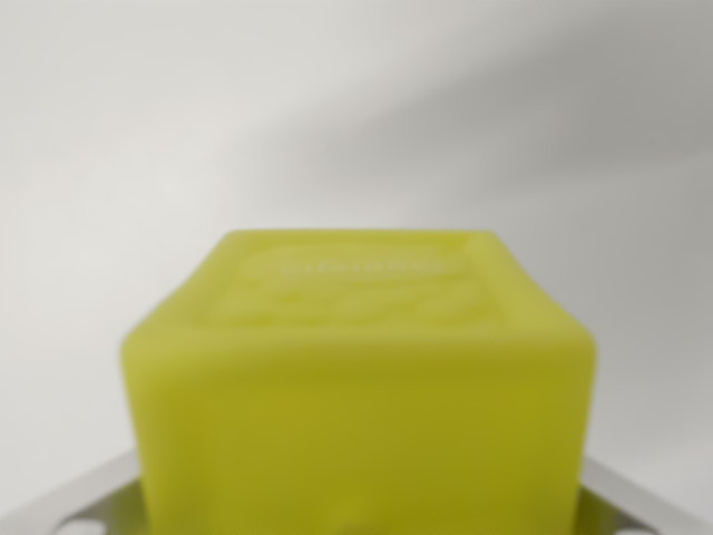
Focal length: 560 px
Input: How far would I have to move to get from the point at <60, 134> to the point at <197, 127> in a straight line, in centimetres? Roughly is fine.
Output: About 6 centimetres.
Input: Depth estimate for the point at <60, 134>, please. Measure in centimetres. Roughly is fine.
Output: About 26 centimetres.
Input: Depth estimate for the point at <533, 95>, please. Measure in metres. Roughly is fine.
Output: About 0.25 metres.
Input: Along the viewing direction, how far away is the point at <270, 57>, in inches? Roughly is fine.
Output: About 10 inches.
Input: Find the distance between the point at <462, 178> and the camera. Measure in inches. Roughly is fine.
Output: About 10 inches.
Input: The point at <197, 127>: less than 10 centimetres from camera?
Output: No.
